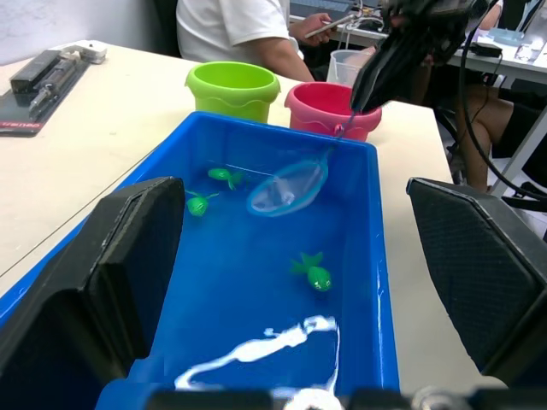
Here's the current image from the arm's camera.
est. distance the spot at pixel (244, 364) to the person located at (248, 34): 817 millimetres.
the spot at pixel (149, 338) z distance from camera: 71 millimetres.
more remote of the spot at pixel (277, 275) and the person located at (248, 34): The person located at (248, 34).
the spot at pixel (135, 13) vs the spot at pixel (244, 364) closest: The spot at pixel (244, 364).
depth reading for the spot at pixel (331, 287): 262 millimetres.
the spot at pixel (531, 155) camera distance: 1277 millimetres.
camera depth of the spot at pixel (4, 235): 296 millimetres.
